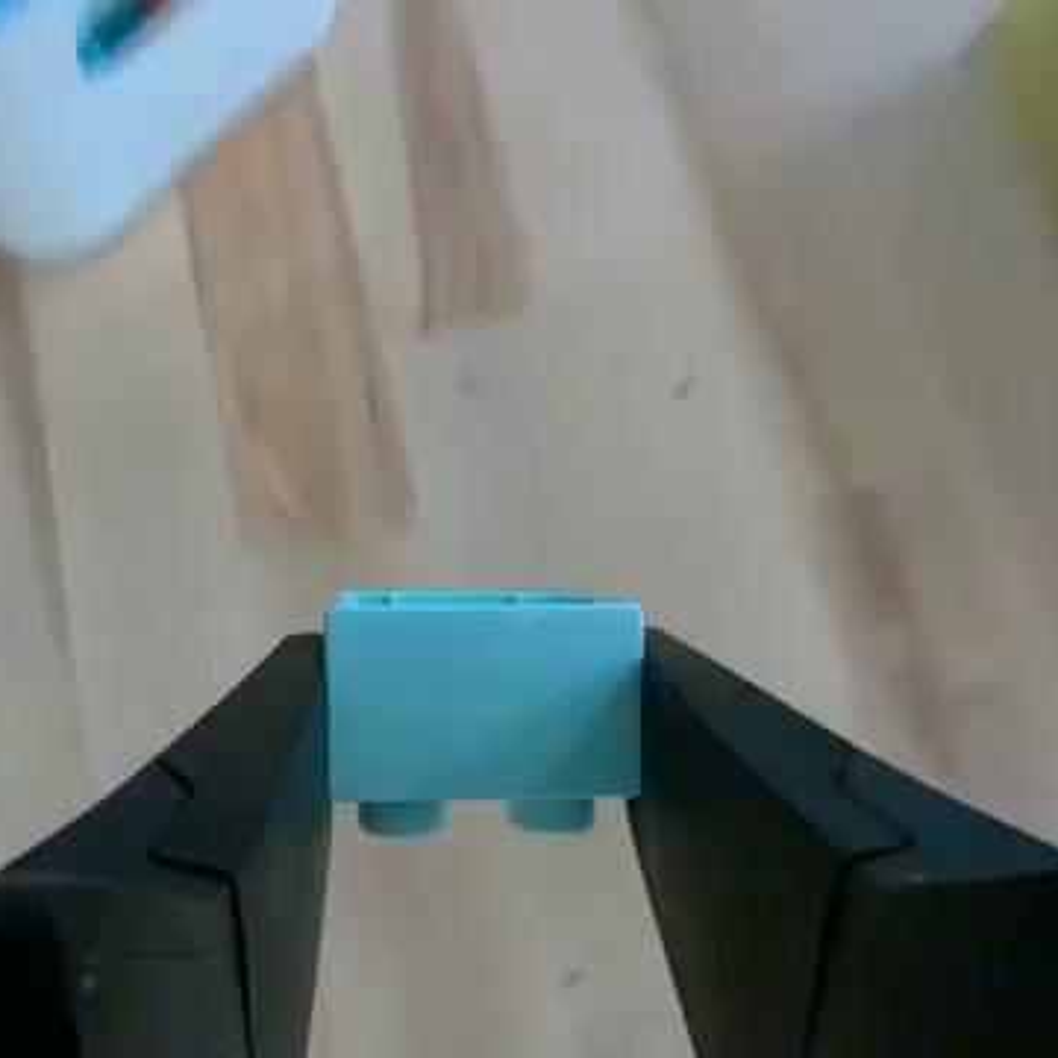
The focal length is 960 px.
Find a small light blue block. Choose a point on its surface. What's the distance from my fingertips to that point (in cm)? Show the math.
Where the fingertips would meet: at (492, 686), depth ~ 10.9 cm
Small light blue block: at (480, 677), depth ~ 9.3 cm
Forward = object depth - fingertip depth = 9.3 - 10.9 = -1.6 cm
Right of the fingertips ~ -0.3 cm
Down from the fingertips ~ -0.3 cm
Distance = sqrt(forward**2 + right**2 + down**2) = sqrt((-1.6)**2 + (-0.3)**2 + (-0.3)**2) = 1.7 cm
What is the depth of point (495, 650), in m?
0.094
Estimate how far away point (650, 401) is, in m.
0.240
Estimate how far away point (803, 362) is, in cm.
24.2
